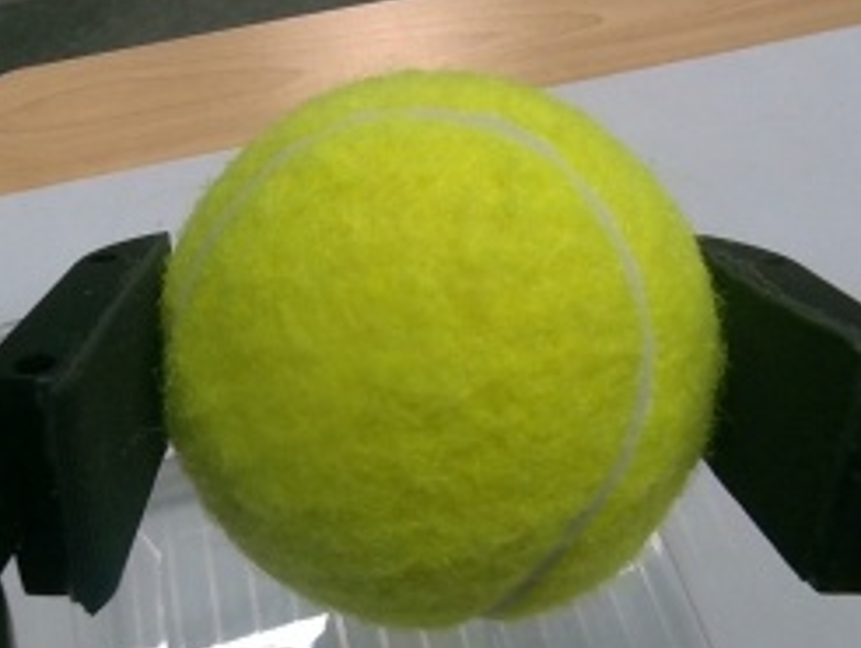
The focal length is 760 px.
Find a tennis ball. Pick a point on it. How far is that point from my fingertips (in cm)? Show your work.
Where the fingertips would meet: at (411, 321), depth ≈ 10.8 cm
Tennis ball: at (442, 316), depth ≈ 7.8 cm
Ahead = object depth - fingertip depth = 7.8 - 10.8 = -3.0 cm
Right of the fingertips ≈ 0.2 cm
Down from the fingertips ≈ 0.1 cm
Total distance = √(ahead² + right² + down²) = √((-3.0)² + 0.2² + 0.1²) = 3.0 cm
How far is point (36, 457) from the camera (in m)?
0.076
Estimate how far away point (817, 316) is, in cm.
8.4
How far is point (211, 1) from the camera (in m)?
1.454
